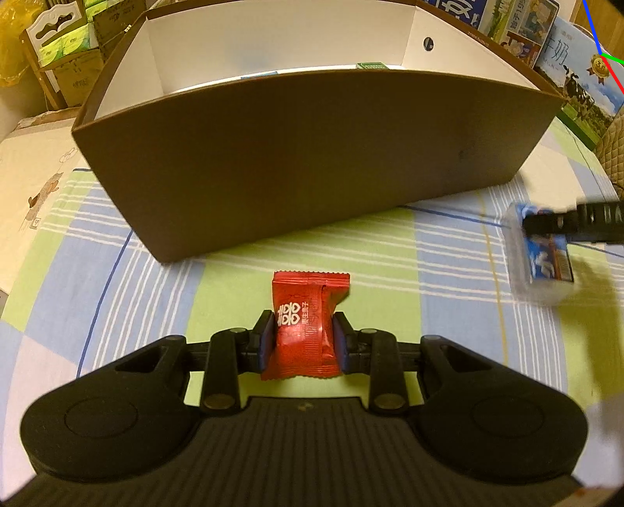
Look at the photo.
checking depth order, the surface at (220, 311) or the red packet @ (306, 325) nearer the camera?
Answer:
The red packet @ (306, 325).
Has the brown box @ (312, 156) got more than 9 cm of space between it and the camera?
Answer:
Yes.
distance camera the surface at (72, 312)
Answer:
16.2 cm.
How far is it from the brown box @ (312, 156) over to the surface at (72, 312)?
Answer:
20.2 cm.
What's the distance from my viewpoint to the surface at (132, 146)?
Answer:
10.2 cm.
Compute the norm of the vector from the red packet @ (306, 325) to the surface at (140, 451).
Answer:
11.3 cm.
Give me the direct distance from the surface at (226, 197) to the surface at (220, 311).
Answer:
7.1 cm.
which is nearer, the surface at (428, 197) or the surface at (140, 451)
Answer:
The surface at (140, 451).
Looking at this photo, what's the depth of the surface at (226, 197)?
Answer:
15.3 cm.
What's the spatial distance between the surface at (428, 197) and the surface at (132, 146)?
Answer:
21.6 cm.
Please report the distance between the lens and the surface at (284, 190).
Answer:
16.2 cm.
